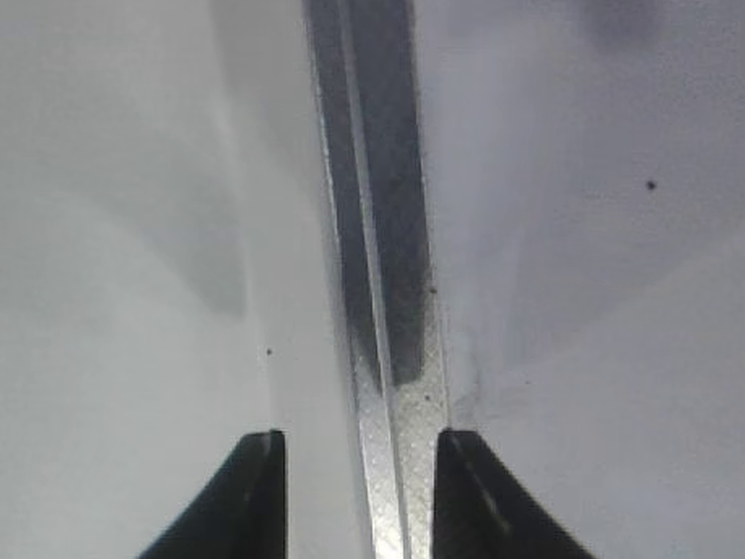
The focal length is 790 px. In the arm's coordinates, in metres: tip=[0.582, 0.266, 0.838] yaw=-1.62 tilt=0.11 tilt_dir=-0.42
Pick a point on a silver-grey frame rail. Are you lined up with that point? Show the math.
Silver-grey frame rail: pixel (387, 405)
Going straight down, the gripper lands at: (353, 403)
Gap right in the picture ≈ 0.007 m
Gap up in the picture ≈ 0.000 m
Picture right, in the arm's axes = (cos(yaw), sin(yaw)) = (cos(-1.62), sin(-1.62)) = (-0.049, -0.999)
Picture up, in the arm's axes = (-sin(yaw), cos(yaw)) = (0.999, -0.049)
Move = gap right × picture right + gap up × picture up = 0.007 × (-0.049, -0.999) + 0.000 × (0.999, -0.049) = (0.000, -0.007) m
New position = tip + move = (0.582, 0.266) + (0.000, -0.007) = (0.582, 0.259) m
Distance to move = √(0.000² + (-0.007)²) = 0.007 m
Lined up (within 0.02 m)? 0.007 < 0.02, so yes
